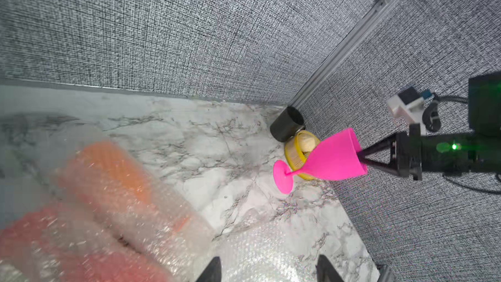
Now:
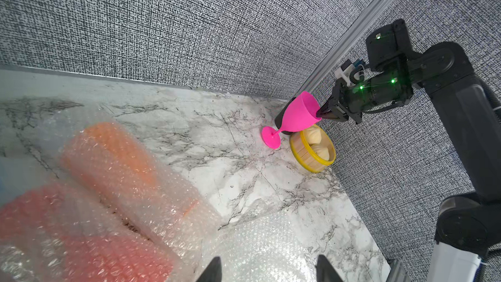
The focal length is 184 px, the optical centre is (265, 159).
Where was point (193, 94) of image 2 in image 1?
[188, 104]
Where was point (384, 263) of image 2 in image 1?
[373, 269]
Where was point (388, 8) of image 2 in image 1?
[382, 20]
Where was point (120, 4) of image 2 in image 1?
[116, 19]
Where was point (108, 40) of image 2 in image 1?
[104, 53]
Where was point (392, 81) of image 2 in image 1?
moved
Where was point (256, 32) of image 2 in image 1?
[251, 42]
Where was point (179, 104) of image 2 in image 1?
[174, 114]
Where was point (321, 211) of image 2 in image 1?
[313, 219]
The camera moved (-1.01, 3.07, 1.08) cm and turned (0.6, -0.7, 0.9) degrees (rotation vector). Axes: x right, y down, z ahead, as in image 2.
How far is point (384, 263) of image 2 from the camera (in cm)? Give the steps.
Same point in image 1: (373, 269)
Lens distortion: small, but non-square pixels can throw off triangulation
Estimated depth ≈ 61.1 cm
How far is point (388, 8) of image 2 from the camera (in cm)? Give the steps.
Same point in image 1: (382, 20)
Lens distortion: small, but non-square pixels can throw off triangulation
Estimated depth ≈ 58.9 cm
